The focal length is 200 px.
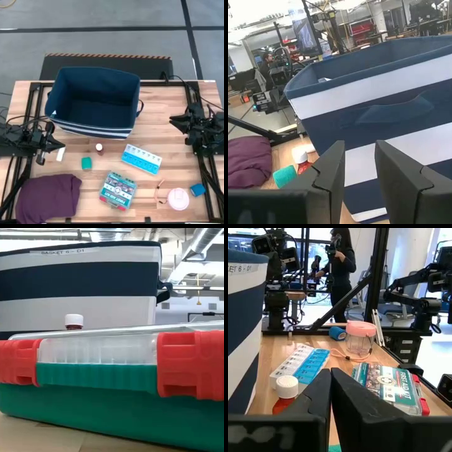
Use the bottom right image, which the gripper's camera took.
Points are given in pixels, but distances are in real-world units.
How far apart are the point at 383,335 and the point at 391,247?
9.607 ft

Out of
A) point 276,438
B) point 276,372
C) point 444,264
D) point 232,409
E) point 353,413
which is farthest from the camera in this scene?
point 444,264

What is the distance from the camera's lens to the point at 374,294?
2.571ft

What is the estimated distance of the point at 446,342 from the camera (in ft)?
10.65

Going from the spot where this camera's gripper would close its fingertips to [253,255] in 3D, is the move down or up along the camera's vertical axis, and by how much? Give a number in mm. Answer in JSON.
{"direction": "up", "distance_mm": 117}

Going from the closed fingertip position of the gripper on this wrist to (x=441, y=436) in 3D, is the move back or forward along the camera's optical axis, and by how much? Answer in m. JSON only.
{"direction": "back", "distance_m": 0.071}

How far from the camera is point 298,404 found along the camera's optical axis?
6.5 cm

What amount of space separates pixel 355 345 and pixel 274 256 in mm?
352

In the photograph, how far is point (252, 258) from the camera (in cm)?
21.7

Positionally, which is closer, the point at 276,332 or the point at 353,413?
the point at 353,413

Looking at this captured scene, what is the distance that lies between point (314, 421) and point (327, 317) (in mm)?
755

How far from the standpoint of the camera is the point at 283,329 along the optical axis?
75.3 cm

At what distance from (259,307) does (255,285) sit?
5.2cm

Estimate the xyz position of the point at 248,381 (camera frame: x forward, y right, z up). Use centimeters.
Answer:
(29.2, -14.0, -6.4)

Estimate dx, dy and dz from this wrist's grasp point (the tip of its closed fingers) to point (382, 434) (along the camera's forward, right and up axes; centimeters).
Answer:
(-6.2, 1.4, -0.2)

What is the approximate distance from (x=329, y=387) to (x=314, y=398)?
0.038 feet

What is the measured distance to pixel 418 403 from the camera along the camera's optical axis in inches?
14.65

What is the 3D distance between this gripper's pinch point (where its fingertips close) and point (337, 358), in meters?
0.49

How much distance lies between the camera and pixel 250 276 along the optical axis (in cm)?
22.5

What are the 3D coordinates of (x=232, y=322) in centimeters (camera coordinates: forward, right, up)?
(19.7, -11.2, 1.9)

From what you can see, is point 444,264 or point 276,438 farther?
point 444,264

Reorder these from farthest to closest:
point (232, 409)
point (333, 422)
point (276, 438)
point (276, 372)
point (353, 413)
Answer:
point (276, 372)
point (333, 422)
point (232, 409)
point (353, 413)
point (276, 438)

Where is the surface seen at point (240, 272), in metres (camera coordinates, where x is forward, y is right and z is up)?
(0.194, -0.101, 0.069)

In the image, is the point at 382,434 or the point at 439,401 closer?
the point at 382,434

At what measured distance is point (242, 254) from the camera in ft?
0.61

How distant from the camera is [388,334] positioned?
875 mm

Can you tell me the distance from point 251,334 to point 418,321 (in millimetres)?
784
